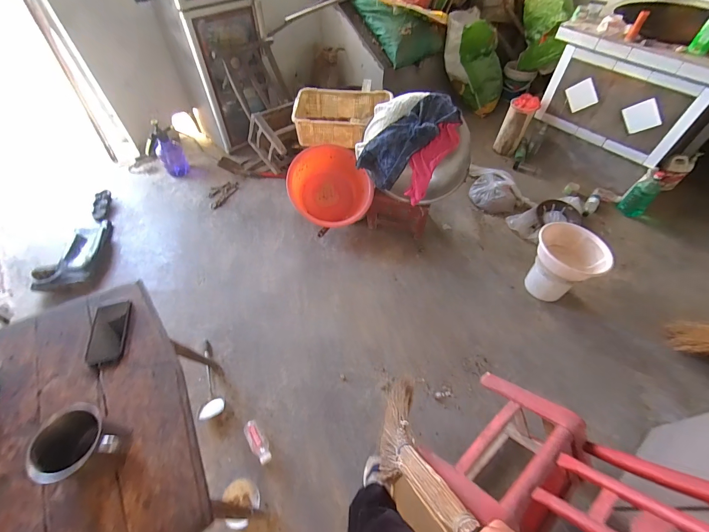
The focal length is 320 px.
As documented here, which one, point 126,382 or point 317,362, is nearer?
point 126,382

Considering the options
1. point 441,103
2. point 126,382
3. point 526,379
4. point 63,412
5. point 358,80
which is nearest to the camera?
point 63,412

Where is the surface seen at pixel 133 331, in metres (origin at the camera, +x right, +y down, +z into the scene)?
(-0.545, 0.162, 0.787)

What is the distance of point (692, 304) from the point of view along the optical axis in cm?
151.7

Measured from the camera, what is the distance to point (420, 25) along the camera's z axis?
2.15 metres

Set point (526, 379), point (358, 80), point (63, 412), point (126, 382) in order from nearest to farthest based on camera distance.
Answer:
point (63, 412)
point (126, 382)
point (526, 379)
point (358, 80)

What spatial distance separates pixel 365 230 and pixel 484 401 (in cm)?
102.6

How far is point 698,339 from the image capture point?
1.34 metres

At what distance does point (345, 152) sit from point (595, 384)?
1.56m

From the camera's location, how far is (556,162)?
7.315 feet

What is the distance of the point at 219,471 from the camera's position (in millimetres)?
1119

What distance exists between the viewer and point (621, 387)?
133.5 centimetres

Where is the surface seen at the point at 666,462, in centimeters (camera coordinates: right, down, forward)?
(95.2, 60.0, 97.2)

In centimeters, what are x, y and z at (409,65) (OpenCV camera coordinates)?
(39.3, -143.6, 228.0)

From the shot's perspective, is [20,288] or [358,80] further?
[358,80]

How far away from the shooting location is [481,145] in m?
2.40

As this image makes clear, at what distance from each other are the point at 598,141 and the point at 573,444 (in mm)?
1852

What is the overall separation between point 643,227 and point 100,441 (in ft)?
8.28

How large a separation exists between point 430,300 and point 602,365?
0.78 metres

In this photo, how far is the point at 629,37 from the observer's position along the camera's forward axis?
5.260 ft

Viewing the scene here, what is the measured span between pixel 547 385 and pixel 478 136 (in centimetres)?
190.9

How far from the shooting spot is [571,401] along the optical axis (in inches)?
50.15

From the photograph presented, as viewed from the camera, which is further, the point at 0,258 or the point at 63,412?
the point at 0,258
